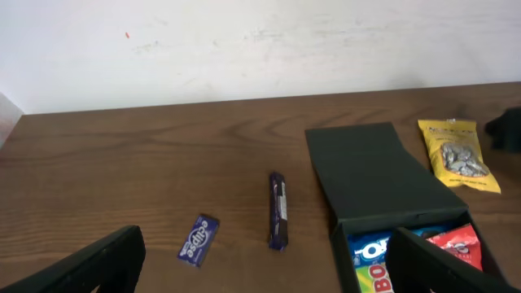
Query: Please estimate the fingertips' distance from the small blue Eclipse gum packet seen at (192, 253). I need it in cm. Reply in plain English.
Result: Straight-line range from the fingertips to the small blue Eclipse gum packet seen at (192, 253): 37.2 cm.
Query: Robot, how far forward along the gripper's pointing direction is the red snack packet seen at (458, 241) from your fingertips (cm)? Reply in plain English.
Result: Counting only the direction the gripper points, the red snack packet seen at (458, 241) is ahead of the jaw tips by 20.5 cm.
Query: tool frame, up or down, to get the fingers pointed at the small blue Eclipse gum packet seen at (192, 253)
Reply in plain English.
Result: To aim directly at the small blue Eclipse gum packet seen at (192, 253), the end effector must shift, in its own frame, down.
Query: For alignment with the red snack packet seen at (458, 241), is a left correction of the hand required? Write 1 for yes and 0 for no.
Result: 0
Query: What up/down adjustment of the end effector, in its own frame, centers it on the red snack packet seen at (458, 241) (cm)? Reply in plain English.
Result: In the wrist camera image, the vertical offset of the red snack packet seen at (458, 241) from the gripper's pointing line is 21.2 cm down.
